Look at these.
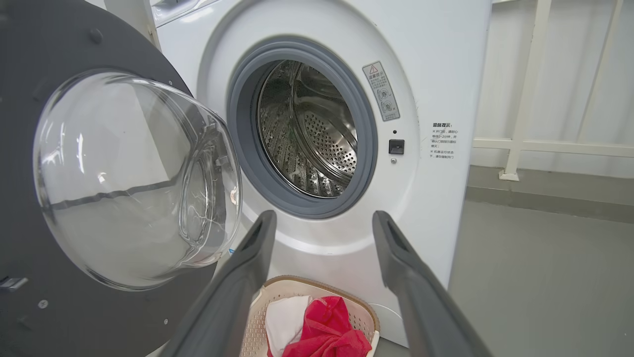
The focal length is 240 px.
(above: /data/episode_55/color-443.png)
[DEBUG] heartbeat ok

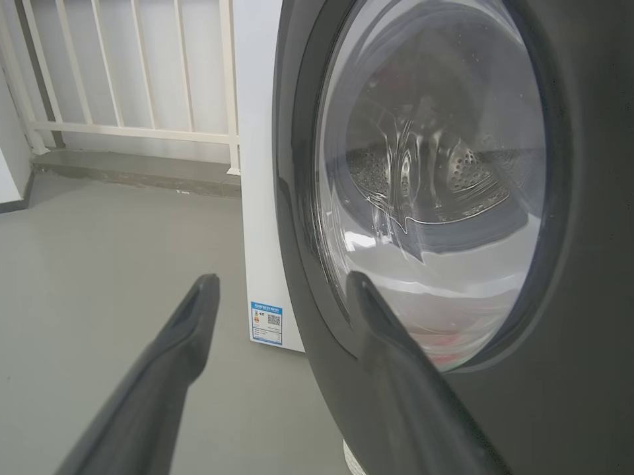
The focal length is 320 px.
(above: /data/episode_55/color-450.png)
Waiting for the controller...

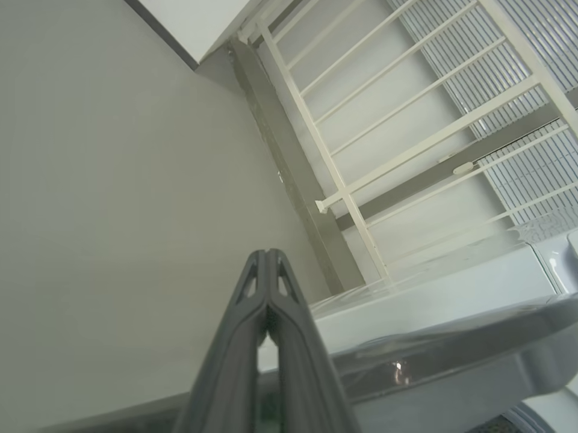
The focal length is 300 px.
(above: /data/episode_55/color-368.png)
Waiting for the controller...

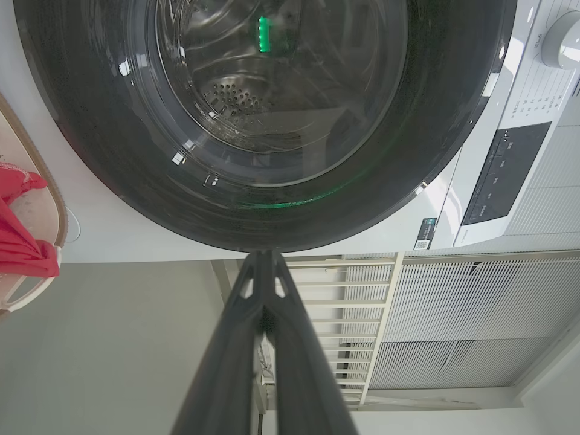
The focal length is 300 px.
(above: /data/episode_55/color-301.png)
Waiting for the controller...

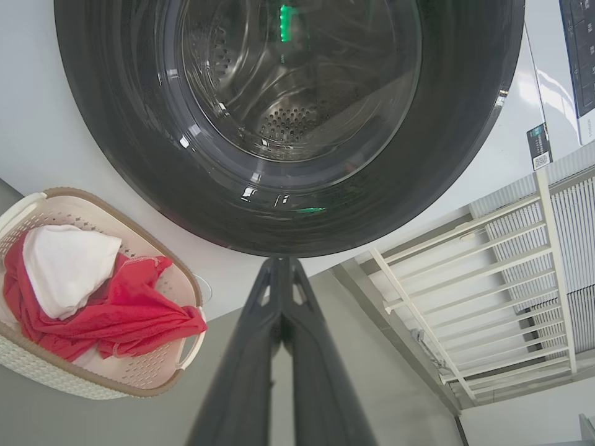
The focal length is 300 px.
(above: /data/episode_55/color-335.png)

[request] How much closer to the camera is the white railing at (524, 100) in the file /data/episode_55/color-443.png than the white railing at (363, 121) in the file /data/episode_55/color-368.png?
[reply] 33.6 centimetres
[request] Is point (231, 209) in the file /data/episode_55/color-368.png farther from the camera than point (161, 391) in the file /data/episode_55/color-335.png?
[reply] yes
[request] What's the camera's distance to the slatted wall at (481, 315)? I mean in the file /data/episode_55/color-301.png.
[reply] 198.5 centimetres
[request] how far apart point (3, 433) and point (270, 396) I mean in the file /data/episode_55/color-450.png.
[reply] 42.3 centimetres
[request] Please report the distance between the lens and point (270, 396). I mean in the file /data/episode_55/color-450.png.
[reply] 55.5 centimetres
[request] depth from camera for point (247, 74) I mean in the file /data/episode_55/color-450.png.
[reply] 42.7 centimetres
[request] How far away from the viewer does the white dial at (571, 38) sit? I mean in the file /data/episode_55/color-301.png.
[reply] 32.6 centimetres
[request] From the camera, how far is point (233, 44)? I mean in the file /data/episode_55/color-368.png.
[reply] 133.5 centimetres
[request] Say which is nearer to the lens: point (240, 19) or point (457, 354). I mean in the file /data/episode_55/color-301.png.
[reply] point (240, 19)
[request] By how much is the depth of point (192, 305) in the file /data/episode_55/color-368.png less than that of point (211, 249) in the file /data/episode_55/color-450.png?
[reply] 20.4 centimetres
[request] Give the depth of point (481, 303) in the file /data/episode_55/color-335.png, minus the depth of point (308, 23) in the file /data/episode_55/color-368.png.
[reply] 40.1 centimetres
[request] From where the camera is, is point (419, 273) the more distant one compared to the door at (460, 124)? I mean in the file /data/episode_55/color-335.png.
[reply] yes
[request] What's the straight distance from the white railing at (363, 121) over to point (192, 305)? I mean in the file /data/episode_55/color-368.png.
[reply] 97.4 centimetres
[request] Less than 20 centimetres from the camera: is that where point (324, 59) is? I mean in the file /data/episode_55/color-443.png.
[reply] no
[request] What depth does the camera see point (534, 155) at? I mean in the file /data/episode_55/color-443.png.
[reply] 107.2 centimetres
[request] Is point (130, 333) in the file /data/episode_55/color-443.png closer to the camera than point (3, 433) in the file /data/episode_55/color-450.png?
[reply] yes
